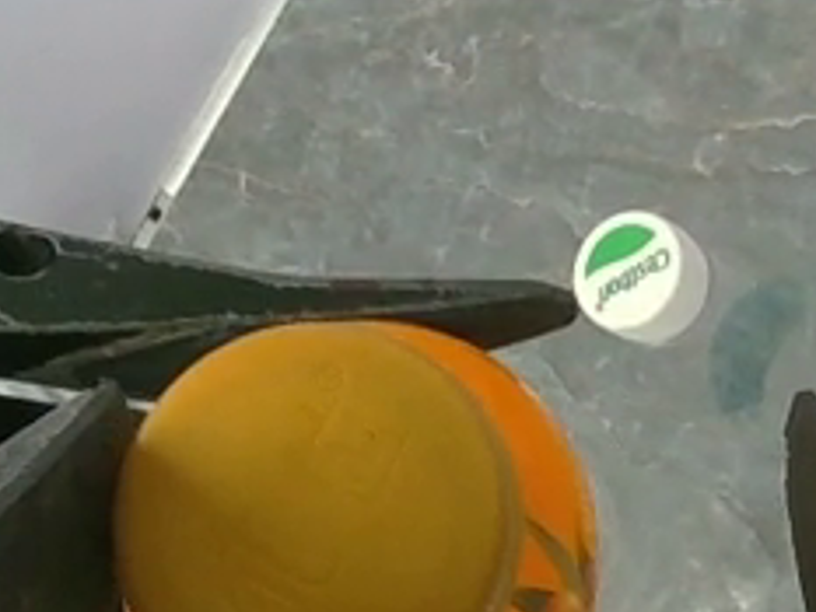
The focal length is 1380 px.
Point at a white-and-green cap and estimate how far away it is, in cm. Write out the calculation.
Position in the image: (635, 278)
Opposite edges: (587, 242), (698, 316)
Size in the image = sqrt((698 - 587)^2 + (316 - 242)^2) = 133 px
Physical size ≈ 3.4 cm
Depth = focal length * physical size / size in the image = 1380 * 3.4 / 133 = 35.3 cm
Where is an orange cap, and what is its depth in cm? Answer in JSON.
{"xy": [316, 508], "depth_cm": 13.4}
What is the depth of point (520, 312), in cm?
20.8
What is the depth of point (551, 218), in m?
0.650
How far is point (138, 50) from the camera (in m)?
0.829
